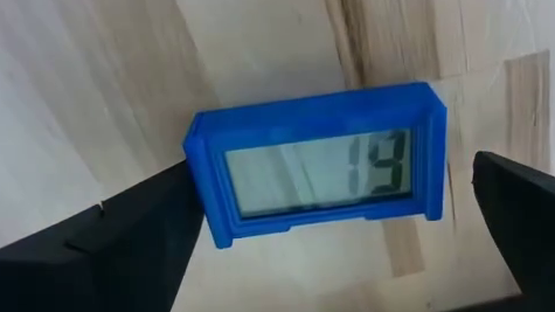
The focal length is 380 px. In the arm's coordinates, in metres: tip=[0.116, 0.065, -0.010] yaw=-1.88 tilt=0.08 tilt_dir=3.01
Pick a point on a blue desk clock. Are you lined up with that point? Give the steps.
Blue desk clock: at (317, 179)
Going straight down, the gripper lands at: (351, 173)
Offset right in the image ≈ -0.010 m
Offset up in the image ≈ 0.002 m
Image right, in the arm's axes = (cos(yaw), sin(yaw)) = (cos(-1.88), sin(-1.88)) = (-0.304, -0.953)
Image up, in the arm's axes = (-sin(yaw), cos(yaw)) = (0.953, -0.304)
Move = offset right × image right + offset up × image up = -0.010 × (-0.304, -0.953) + 0.002 × (0.953, -0.304) = (0.005, 0.009) m
Target = tip + move = (0.116, 0.065) + (0.005, 0.009) = (0.121, 0.074) m
Distance to move = √(0.005² + 0.009²) = 0.010 m
Lined up (within 0.02 m)? 0.010 < 0.02, so yes
